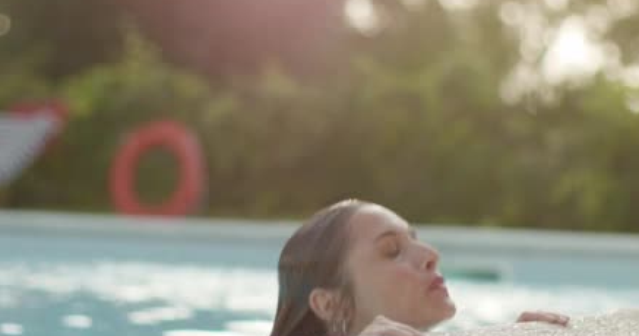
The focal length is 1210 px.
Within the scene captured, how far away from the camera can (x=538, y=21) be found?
83.9ft

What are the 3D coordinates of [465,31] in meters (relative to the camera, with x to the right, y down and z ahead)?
(3.31, -3.09, 27.41)

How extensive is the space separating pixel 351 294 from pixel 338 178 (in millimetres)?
12016

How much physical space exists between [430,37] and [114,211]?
13.0m

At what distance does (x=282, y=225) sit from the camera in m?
11.6

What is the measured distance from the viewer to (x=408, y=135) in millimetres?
14684

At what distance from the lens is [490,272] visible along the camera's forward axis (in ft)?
32.1

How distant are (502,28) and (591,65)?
40.5 ft

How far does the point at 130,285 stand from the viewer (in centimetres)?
888

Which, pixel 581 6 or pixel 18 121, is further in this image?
pixel 581 6

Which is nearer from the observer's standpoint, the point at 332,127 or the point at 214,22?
the point at 332,127

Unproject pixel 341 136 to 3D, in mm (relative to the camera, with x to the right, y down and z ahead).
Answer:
(275, -394, 15165)

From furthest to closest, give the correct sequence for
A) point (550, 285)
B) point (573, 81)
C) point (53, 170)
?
1. point (53, 170)
2. point (573, 81)
3. point (550, 285)

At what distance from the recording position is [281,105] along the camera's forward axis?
15286 mm

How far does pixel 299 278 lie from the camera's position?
332cm

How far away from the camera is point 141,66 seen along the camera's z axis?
17389mm

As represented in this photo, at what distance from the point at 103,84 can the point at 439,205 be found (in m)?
5.66

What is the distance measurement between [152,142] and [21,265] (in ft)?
16.3

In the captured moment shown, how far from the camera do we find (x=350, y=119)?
49.7 feet

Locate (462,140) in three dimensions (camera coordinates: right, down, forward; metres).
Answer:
(1.70, -0.32, 14.31)

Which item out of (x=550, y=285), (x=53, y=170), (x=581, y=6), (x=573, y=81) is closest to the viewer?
(x=550, y=285)

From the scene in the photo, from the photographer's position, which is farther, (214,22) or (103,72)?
(214,22)

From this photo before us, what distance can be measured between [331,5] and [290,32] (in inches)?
43.6
